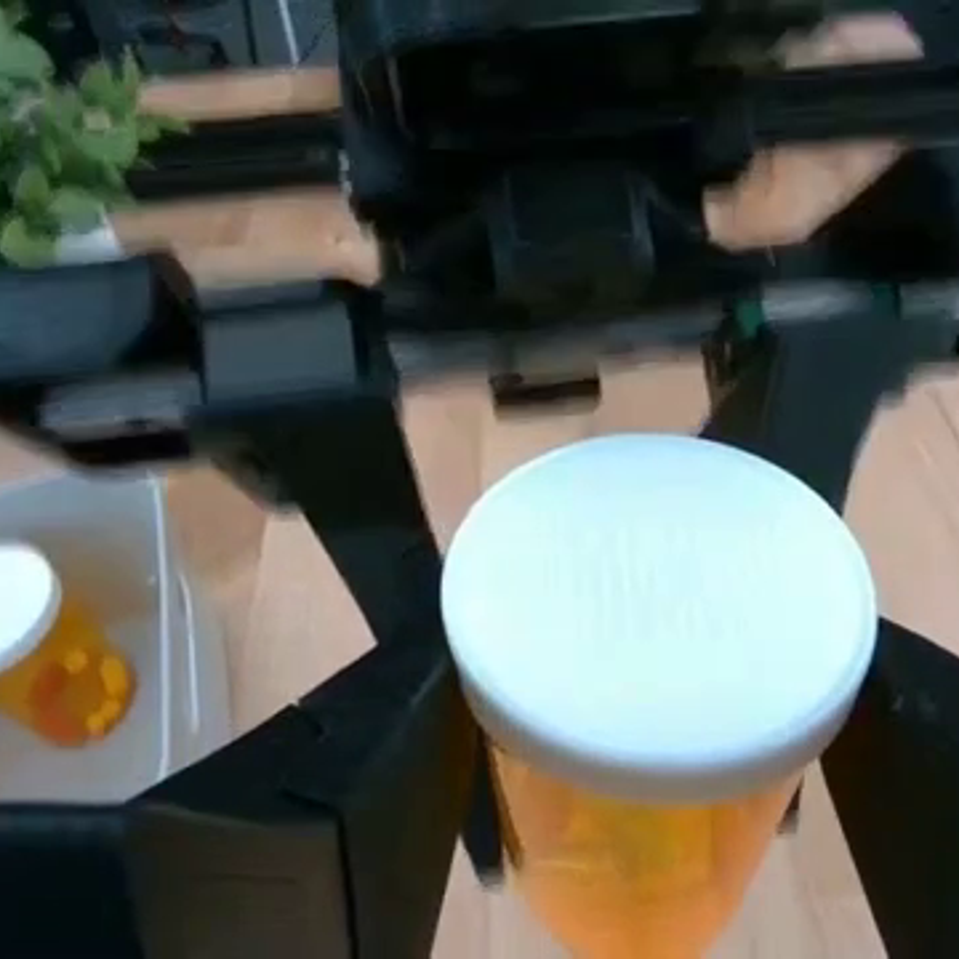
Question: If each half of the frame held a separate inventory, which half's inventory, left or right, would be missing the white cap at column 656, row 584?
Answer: Left

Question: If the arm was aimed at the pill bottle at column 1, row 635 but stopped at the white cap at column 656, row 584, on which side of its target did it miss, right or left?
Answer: Right

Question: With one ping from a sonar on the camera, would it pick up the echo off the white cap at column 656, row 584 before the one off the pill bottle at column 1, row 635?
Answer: Yes

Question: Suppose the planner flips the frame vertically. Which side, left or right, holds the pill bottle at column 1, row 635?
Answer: Left

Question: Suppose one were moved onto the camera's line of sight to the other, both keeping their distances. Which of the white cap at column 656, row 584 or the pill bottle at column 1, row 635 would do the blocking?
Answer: The white cap

